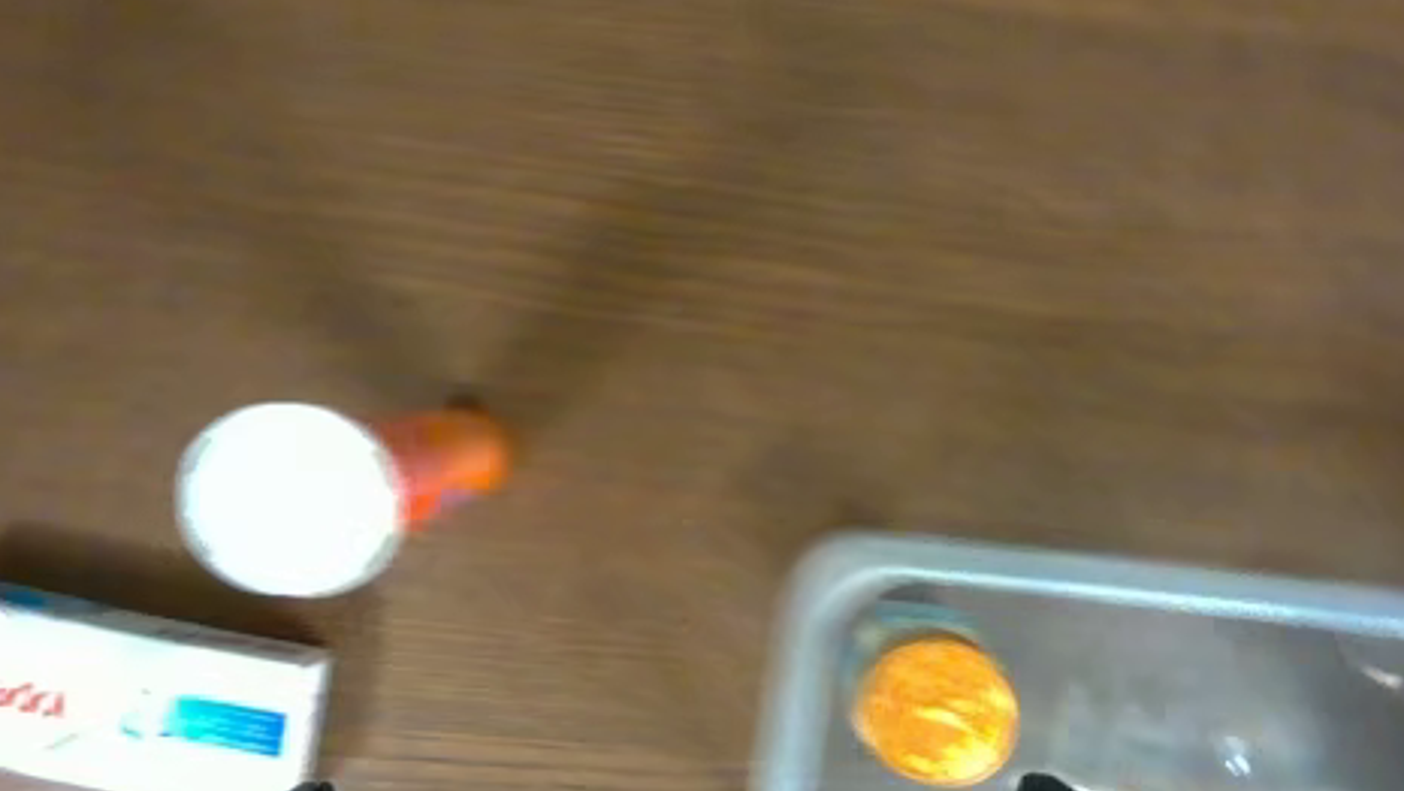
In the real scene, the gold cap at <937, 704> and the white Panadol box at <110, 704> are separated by 0.24 metres, point to point.
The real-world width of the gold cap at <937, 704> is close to 0.04 metres.
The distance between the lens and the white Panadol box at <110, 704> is 0.29 metres.
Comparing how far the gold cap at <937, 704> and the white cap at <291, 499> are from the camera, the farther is the gold cap.
